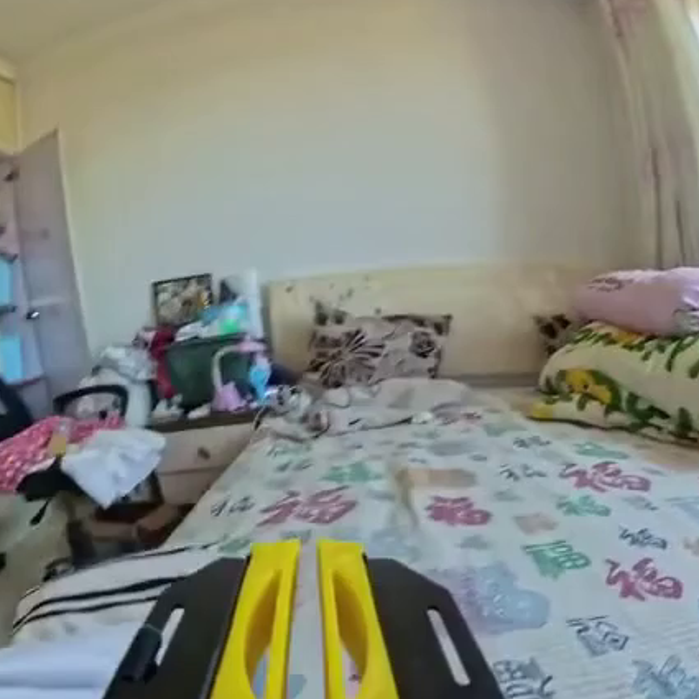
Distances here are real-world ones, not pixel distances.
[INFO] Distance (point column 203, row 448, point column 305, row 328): 3.4 ft
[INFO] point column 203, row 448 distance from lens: 8.1 ft
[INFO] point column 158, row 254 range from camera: 10.8 ft
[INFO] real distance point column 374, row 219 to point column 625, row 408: 6.6 ft
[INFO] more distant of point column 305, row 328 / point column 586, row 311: point column 305, row 328
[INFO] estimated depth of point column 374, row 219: 10.5 ft
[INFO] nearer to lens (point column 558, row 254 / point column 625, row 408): point column 625, row 408
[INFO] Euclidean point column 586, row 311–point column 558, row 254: 2.4 ft
